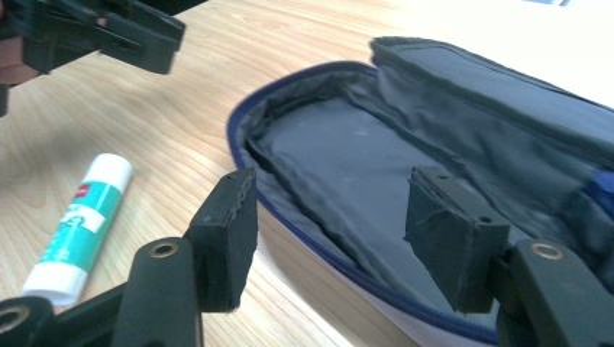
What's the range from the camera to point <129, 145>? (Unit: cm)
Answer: 26.4 cm.
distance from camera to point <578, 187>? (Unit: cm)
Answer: 15.5 cm.
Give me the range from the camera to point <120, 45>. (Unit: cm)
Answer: 18.4 cm.
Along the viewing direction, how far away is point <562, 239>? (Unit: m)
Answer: 0.160 m.
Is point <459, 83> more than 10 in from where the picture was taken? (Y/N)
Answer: N.
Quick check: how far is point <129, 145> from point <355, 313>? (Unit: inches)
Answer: 8.8 in.
